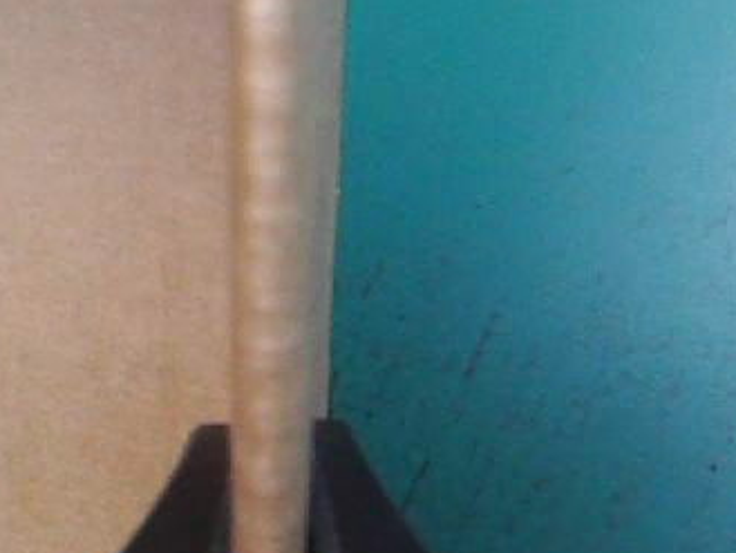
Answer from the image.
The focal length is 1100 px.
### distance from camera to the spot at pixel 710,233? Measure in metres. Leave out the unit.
0.36

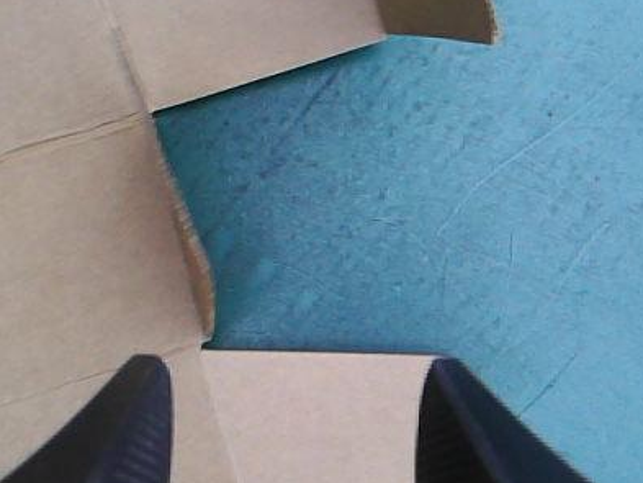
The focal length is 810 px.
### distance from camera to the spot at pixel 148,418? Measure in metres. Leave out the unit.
0.10

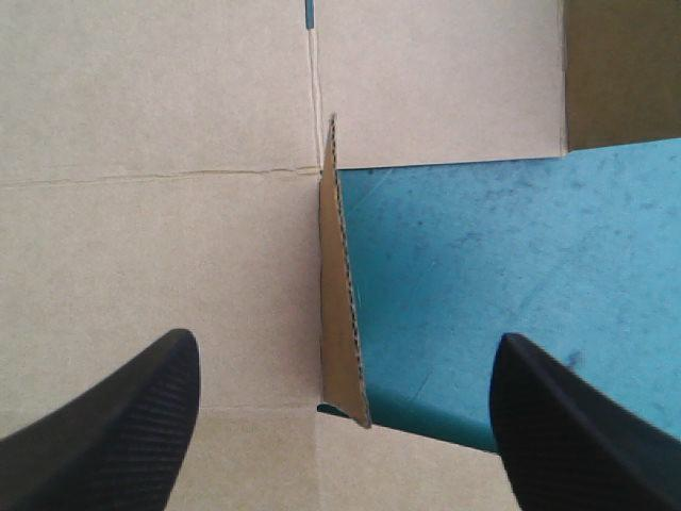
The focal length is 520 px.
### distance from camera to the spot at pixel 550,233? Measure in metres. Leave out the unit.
0.23

